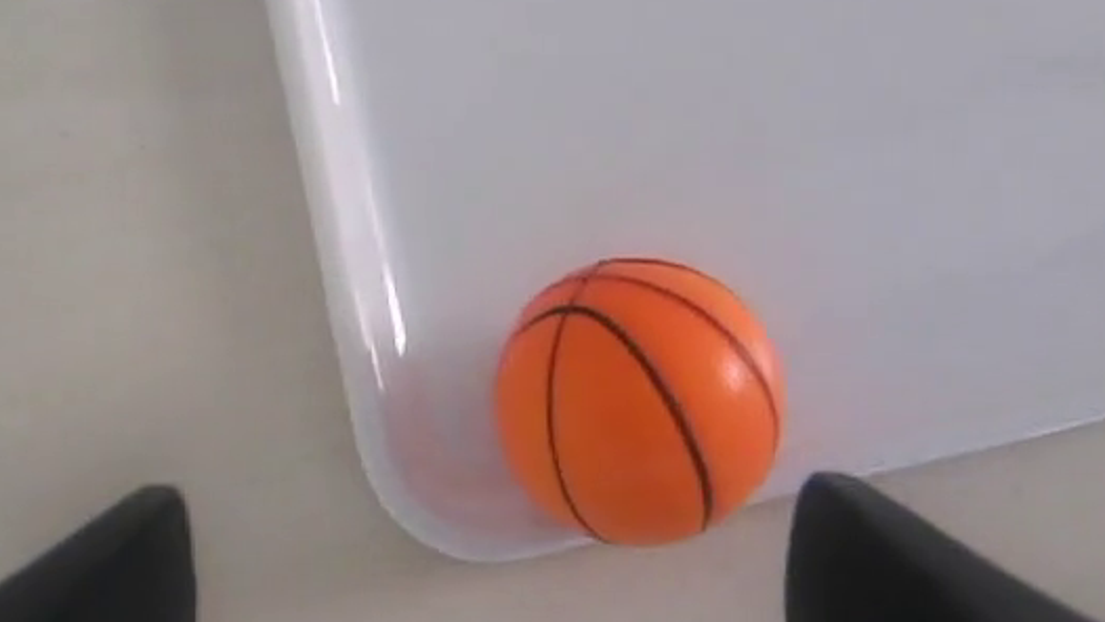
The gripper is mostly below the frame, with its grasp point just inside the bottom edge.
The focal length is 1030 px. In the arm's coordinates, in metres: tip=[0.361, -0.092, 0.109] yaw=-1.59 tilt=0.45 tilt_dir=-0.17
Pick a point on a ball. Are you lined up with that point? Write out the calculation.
Ball: at (639, 381)
Going straight down, the gripper lands at: (460, 504)
Error right in the picture ~ 0.030 m
Error up in the picture ~ 0.028 m
Picture right, in the arm's axes = (cos(yaw), sin(yaw)) = (cos(-1.59), sin(-1.59)) = (-0.019, -1.000)
Picture up, in the arm's axes = (-sin(yaw), cos(yaw)) = (1.000, -0.019)
Move = error right * picture right + error up * picture up = 0.030 * (-0.019, -1.000) + 0.028 * (1.000, -0.019) = (0.027, -0.031) m
New position = tip + move = (0.361, -0.092) + (0.027, -0.031) = (0.388, -0.123) m
Distance to move = sqrt(0.027**2 + (-0.031)**2) = 0.041 m
Lined up (within 0.02 m)? 0.041 >= 0.02, so no
